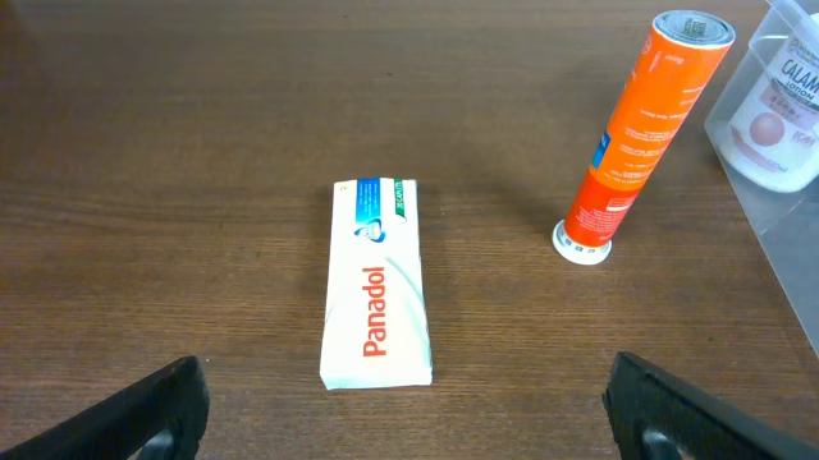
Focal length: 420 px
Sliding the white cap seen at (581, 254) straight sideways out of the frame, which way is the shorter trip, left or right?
right
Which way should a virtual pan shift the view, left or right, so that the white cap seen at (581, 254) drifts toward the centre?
right
